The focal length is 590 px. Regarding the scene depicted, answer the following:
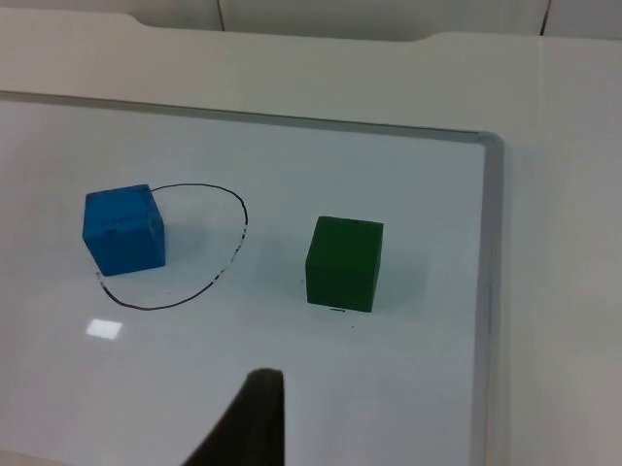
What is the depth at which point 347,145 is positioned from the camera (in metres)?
0.571

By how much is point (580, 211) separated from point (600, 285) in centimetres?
7.9

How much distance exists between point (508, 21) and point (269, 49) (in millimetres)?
277

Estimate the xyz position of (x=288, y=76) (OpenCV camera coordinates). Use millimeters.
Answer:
(-24, -194, 660)

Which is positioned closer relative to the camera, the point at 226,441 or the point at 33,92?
the point at 226,441

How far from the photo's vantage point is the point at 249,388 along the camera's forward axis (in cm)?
10.5

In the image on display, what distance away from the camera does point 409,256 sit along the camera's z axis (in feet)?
1.558

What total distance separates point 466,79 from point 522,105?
0.230 ft

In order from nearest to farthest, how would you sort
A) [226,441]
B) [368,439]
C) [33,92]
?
[226,441]
[368,439]
[33,92]

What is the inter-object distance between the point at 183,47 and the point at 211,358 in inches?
17.30

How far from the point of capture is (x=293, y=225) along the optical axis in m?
0.506

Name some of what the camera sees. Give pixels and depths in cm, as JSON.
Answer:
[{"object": "blue cube", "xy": [122, 230], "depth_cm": 44.3}, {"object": "green cube", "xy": [342, 263], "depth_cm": 40.8}]

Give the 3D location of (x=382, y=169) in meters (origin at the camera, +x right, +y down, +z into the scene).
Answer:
(0.067, -0.075, 0.546)

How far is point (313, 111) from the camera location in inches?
24.22

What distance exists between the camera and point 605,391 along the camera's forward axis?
393 millimetres

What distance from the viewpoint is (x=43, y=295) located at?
471 mm

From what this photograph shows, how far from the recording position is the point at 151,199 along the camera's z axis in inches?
18.44

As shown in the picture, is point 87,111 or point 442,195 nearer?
point 442,195
